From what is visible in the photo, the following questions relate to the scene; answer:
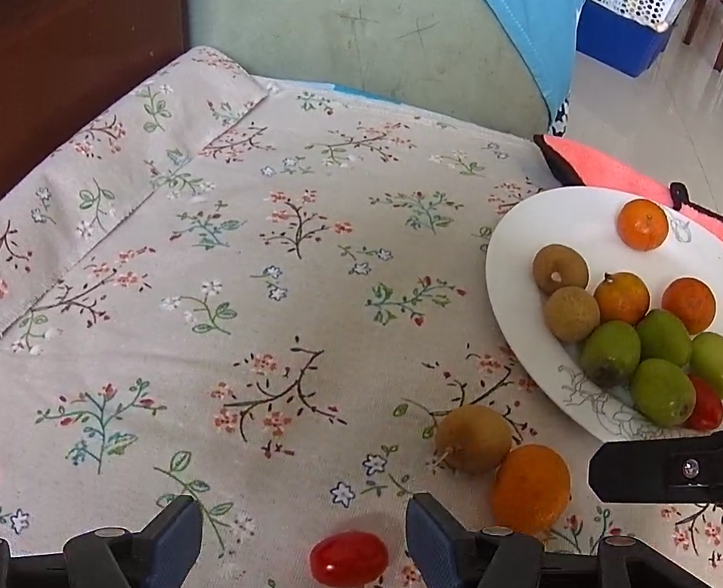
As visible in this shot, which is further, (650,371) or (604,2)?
(604,2)

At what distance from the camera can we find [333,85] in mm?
450

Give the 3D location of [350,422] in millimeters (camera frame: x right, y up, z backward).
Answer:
(-4, -52, -227)

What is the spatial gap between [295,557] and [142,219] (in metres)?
0.214

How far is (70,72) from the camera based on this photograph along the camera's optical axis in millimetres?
299

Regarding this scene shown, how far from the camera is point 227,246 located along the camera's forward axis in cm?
29.6

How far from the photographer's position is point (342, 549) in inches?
6.89

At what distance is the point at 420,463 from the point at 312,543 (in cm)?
5.5

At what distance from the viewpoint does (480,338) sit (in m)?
0.268

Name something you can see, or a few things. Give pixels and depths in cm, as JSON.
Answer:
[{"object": "brown longan", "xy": [474, 439], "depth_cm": 20.4}, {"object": "red cherry tomato", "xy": [350, 558], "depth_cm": 17.3}]

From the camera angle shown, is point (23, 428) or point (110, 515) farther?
point (23, 428)

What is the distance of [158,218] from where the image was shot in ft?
1.018

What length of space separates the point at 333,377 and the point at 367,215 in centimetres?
12.3

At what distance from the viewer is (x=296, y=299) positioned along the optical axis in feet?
0.891

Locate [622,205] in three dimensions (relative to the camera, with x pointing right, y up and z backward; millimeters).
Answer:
(171, 62, -342)

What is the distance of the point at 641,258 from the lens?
32.0 cm

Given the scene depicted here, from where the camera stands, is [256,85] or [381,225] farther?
[256,85]

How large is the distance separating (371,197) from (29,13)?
231 mm
